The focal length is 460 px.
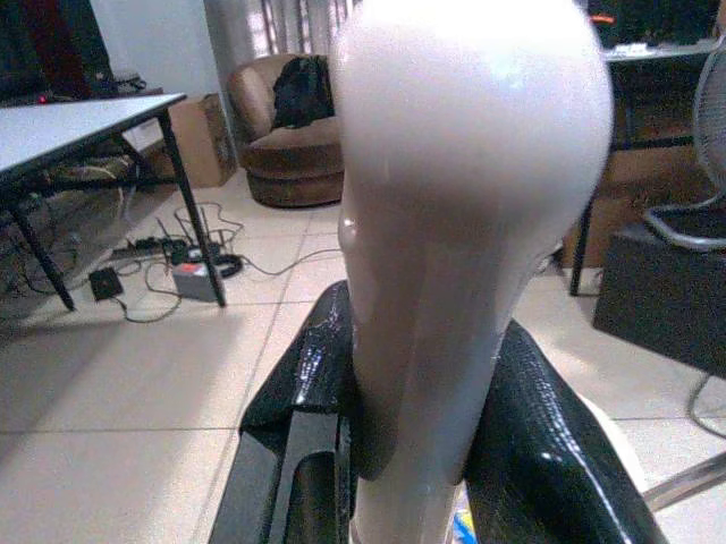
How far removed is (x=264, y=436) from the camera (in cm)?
6.2

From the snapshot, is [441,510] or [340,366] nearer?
[340,366]

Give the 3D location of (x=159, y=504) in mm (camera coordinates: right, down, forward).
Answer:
(-410, 460, 903)

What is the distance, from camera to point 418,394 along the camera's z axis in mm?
60

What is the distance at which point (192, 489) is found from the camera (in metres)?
0.93

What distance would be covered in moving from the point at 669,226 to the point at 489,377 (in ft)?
3.87

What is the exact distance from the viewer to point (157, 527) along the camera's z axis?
34.18 inches

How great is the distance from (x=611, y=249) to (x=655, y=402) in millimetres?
352

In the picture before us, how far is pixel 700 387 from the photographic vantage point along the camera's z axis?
3.297 feet

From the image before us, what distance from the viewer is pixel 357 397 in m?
0.06

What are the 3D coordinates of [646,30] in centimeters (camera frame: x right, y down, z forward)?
(71.9, -62.6, 117.3)

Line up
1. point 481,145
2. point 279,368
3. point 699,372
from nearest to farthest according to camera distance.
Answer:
point 481,145 < point 279,368 < point 699,372

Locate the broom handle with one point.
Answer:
[466, 227]

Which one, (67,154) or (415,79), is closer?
(415,79)

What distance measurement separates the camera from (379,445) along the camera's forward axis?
0.07m

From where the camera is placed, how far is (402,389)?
0.197ft

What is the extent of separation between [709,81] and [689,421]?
675 mm
